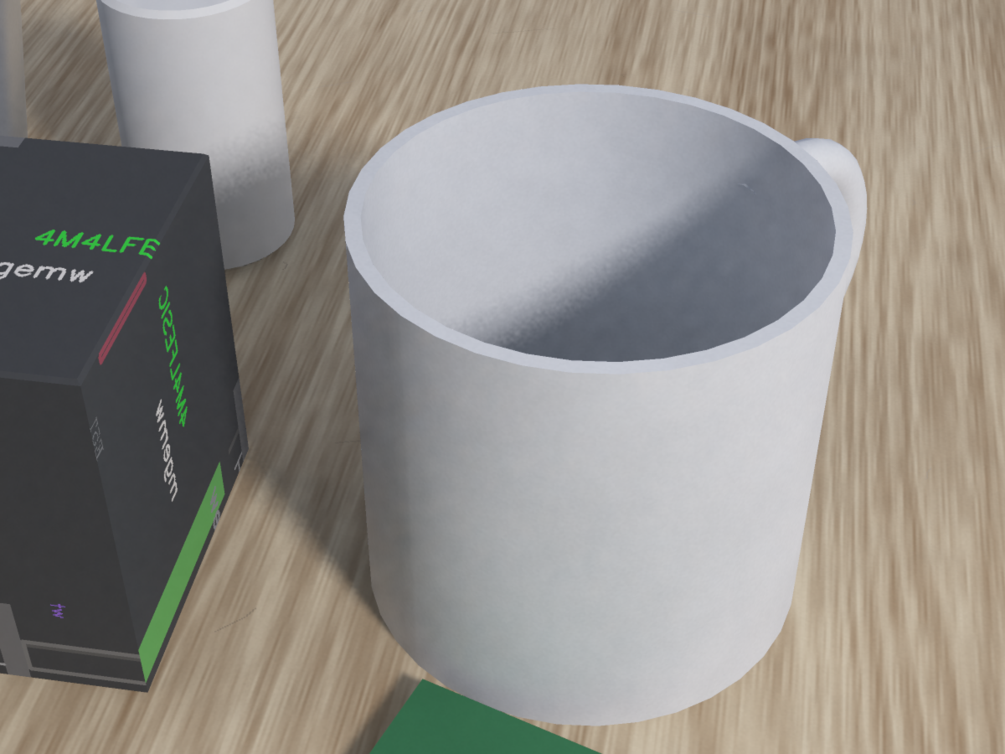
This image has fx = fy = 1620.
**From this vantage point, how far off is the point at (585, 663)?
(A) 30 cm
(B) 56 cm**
A

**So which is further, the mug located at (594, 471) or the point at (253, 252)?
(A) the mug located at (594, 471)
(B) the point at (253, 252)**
B

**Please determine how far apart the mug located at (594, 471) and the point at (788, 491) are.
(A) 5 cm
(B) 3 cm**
A

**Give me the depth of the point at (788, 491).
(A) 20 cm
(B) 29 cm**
B

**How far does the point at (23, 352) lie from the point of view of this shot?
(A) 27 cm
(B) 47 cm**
A

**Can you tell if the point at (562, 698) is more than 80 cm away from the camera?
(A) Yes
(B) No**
B

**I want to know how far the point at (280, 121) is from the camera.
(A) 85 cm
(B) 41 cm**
B

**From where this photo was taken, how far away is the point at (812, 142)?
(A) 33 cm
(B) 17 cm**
A

